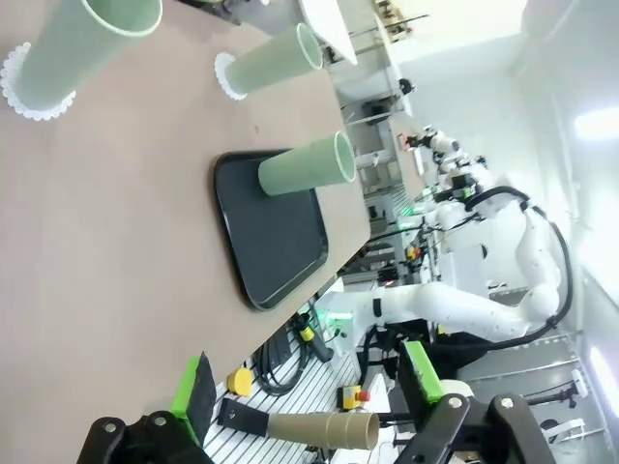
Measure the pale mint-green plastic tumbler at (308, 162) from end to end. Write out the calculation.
True size ≈ 17.1 cm
Opposite edges: (258, 171), (353, 155)
Size in the image = sqrt((353 - 258)^2 + (171 - 155)^2) = 96 px
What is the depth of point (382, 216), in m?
2.920
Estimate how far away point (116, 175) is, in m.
0.355
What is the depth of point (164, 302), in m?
0.392
